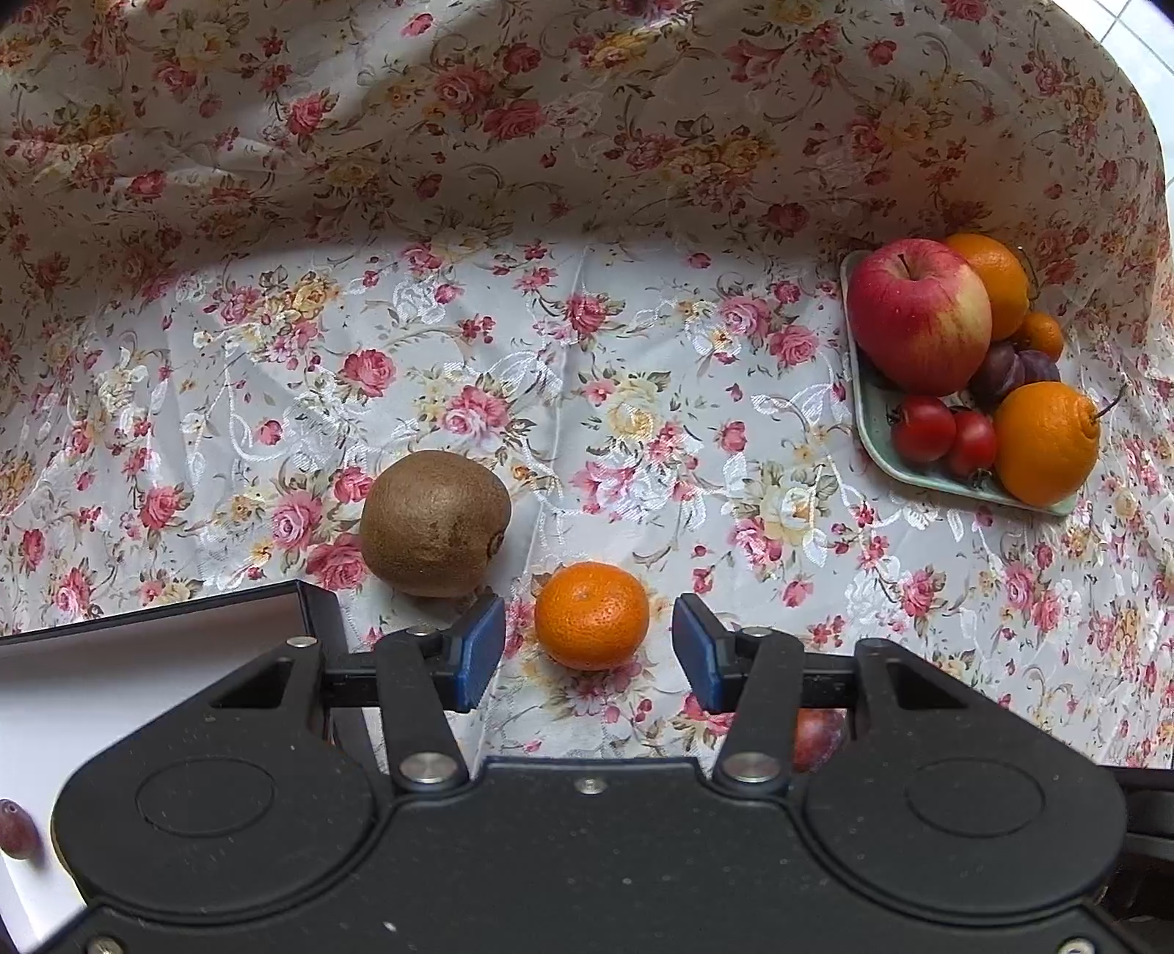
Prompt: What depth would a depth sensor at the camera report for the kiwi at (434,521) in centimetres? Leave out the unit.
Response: 16.9

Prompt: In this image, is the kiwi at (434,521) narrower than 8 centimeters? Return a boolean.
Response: True

